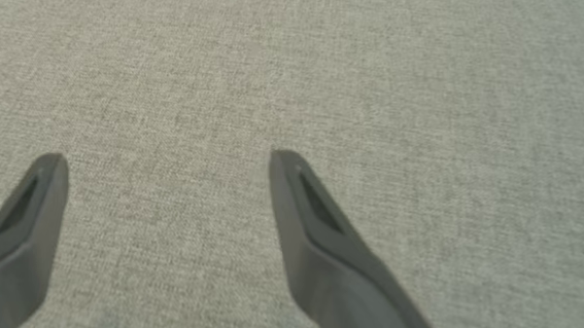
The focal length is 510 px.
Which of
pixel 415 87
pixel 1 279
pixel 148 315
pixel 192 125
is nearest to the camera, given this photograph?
pixel 1 279

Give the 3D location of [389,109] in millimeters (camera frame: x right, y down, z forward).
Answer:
(34, -20, 199)

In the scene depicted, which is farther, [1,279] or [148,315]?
[148,315]

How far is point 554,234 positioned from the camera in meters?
0.174

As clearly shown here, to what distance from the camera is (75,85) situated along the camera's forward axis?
18.4cm

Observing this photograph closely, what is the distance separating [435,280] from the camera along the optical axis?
156mm

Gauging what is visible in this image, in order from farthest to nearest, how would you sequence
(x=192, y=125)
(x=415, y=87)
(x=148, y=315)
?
(x=415, y=87), (x=192, y=125), (x=148, y=315)

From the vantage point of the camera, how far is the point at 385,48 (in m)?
0.225

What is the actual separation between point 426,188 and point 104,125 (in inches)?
4.27

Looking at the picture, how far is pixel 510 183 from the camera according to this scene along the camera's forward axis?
7.23 inches

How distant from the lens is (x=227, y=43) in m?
0.214

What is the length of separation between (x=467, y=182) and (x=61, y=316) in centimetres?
13.1

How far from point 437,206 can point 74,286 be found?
11.1 cm

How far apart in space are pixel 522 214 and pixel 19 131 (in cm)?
16.6

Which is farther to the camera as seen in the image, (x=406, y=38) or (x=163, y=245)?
(x=406, y=38)

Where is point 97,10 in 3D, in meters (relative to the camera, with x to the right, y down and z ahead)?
(-0.089, -0.072, 0.220)

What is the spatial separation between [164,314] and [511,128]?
0.138 metres

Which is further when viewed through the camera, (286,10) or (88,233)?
(286,10)

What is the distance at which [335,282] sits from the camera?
0.274 feet

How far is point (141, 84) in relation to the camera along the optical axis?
7.47 inches

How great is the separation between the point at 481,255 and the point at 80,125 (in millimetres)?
132

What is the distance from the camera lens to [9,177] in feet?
0.500

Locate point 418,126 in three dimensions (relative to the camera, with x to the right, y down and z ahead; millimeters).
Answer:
(42, -13, 195)
